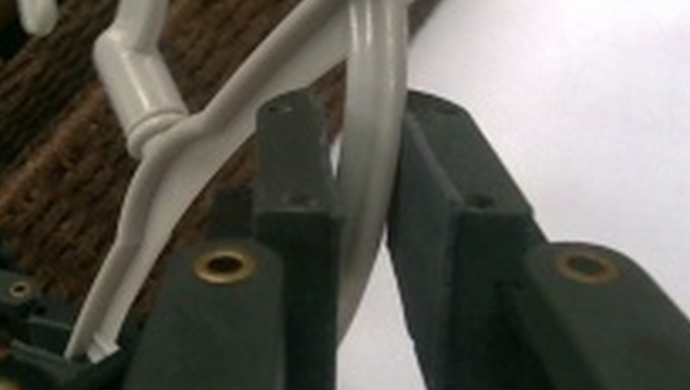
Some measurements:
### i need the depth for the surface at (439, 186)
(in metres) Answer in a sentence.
The photo places the surface at (439, 186) at a depth of 0.082 m.

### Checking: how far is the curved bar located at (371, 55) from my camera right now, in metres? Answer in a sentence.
The curved bar located at (371, 55) has a depth from the camera of 0.095 m.

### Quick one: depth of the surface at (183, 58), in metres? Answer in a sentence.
In this image, the depth of the surface at (183, 58) is roughly 0.323 m.

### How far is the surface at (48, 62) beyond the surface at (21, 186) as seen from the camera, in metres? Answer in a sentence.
The extra depth of the surface at (48, 62) over the surface at (21, 186) is 0.236 m.

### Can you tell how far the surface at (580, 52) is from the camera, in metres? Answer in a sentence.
The distance between the lens and the surface at (580, 52) is 0.348 m.

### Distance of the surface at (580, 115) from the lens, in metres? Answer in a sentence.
The distance between the lens and the surface at (580, 115) is 0.329 m.

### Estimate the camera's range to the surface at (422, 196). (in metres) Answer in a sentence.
From where the picture was taken, the surface at (422, 196) is about 0.087 m away.

